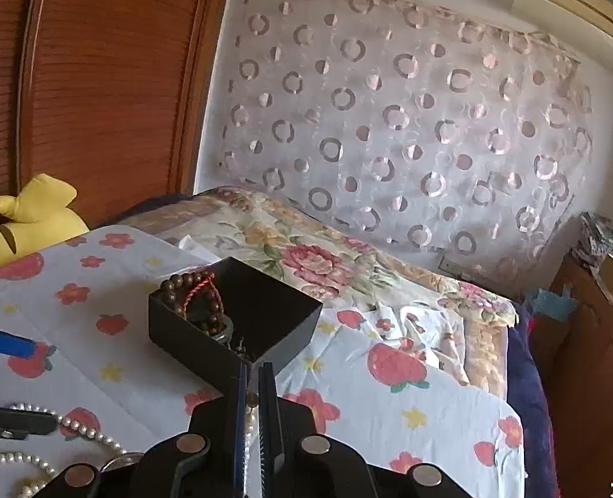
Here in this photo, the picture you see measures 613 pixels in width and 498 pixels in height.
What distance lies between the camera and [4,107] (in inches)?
24.25

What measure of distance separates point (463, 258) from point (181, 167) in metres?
1.65

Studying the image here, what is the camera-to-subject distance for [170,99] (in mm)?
1211

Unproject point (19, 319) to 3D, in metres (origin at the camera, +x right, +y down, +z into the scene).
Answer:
(-0.311, 0.071, 0.291)

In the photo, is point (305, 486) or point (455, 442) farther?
point (455, 442)

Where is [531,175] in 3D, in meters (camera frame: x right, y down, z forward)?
(1.314, -0.451, 1.735)

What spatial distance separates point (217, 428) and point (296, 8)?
238.0cm

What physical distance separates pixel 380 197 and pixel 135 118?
4.817 ft

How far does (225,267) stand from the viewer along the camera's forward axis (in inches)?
16.08

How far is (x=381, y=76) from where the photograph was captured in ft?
6.17

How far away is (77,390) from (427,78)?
2.11 m

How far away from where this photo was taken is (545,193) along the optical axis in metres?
1.73

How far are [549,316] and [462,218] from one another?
0.77m

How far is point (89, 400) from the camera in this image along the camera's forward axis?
0.795ft

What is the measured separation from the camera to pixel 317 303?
37.1 centimetres

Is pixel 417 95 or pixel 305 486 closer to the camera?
pixel 305 486

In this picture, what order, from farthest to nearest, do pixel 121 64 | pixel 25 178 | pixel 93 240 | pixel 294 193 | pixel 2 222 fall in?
pixel 294 193
pixel 121 64
pixel 25 178
pixel 2 222
pixel 93 240

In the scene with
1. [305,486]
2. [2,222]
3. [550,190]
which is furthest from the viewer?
[550,190]

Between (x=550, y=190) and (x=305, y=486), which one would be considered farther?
(x=550, y=190)

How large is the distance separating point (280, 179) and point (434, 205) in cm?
98.6

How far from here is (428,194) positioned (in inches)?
79.47

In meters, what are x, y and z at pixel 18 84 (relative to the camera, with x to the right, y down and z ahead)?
(-0.699, -0.452, 0.611)

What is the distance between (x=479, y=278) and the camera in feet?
6.63
